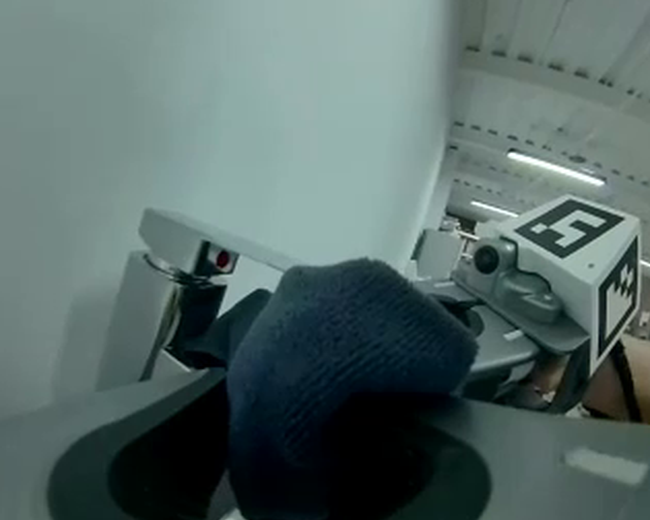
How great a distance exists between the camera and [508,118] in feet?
10.111

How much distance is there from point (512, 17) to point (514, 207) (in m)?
4.009

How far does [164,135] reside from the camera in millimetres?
169

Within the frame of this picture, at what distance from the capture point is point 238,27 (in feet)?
0.623

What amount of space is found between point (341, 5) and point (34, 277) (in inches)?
17.07

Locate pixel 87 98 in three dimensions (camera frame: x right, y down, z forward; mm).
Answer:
(-116, -80, 113)

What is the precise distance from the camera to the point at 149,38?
13.0cm

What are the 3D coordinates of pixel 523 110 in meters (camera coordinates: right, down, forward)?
(2.068, -1.427, 2.805)

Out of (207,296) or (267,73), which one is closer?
(207,296)

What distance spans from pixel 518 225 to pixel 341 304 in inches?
6.80

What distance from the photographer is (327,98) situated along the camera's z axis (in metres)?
0.376

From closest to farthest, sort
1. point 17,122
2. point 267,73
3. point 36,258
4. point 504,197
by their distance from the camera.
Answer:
point 17,122, point 36,258, point 267,73, point 504,197

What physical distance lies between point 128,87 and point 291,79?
19.3 centimetres

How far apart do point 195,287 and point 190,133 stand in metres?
0.121

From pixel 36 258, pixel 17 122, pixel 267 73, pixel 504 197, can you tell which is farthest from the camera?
pixel 504 197

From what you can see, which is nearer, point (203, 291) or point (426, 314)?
point (426, 314)

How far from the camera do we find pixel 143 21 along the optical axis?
0.121 m

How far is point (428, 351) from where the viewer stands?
9.0 centimetres

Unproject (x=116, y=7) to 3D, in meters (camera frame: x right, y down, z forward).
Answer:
(-0.100, -0.129, 0.103)

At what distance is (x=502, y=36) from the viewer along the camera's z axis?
1945mm

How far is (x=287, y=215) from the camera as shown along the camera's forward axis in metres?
0.388

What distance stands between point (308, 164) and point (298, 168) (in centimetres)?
2.9

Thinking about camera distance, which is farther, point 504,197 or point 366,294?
point 504,197
